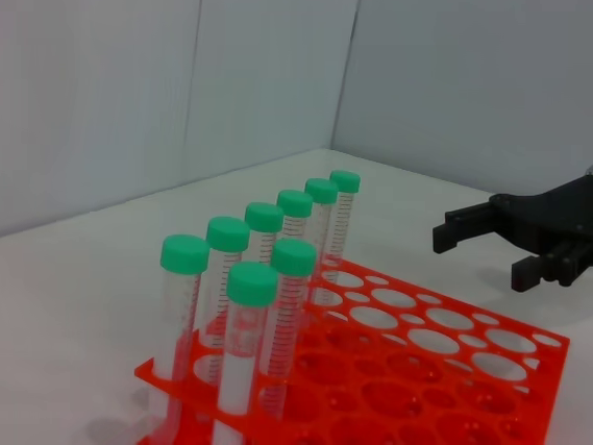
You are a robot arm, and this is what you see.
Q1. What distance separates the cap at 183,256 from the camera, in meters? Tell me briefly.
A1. Seen from the camera, the cap at 183,256 lies at a depth of 0.277 meters.

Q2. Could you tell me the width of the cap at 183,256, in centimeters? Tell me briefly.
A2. A gripper closing on the cap at 183,256 needs an opening of about 2.1 centimeters.

